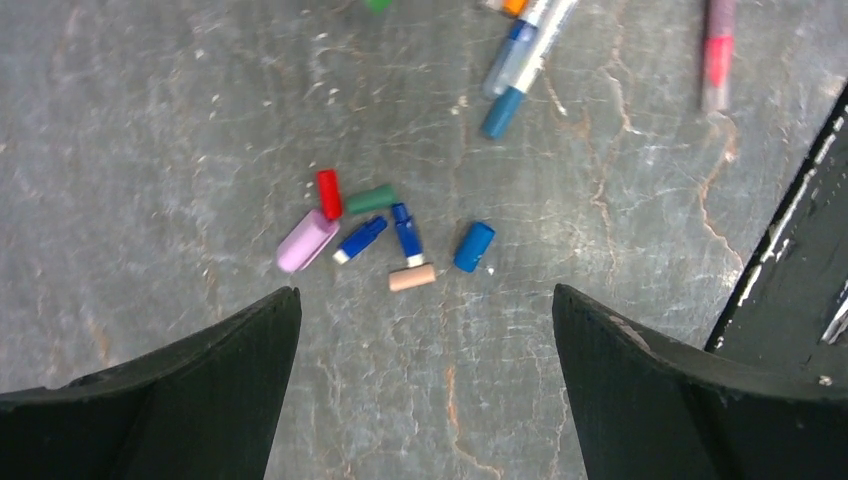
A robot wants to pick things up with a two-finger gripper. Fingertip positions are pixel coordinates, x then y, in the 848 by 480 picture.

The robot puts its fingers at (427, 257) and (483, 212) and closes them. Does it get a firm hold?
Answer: No

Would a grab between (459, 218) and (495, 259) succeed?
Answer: Yes

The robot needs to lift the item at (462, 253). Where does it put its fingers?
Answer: [[448, 231], [497, 256]]

